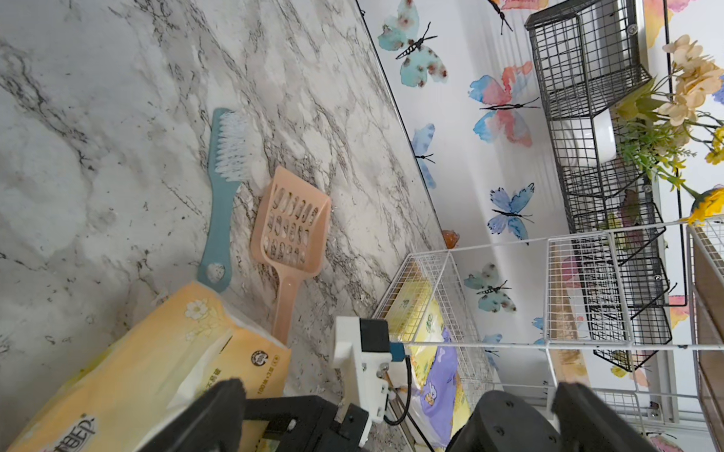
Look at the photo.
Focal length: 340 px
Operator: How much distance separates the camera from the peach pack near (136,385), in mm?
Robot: I'd estimate 211 mm.
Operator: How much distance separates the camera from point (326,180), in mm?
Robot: I'd estimate 465 mm.
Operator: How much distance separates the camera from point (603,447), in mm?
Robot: I'd estimate 71 mm.
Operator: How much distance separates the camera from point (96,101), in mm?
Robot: I'd estimate 270 mm.
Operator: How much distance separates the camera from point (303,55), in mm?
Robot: I'd estimate 456 mm.
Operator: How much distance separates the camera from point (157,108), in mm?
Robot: I'd estimate 302 mm.
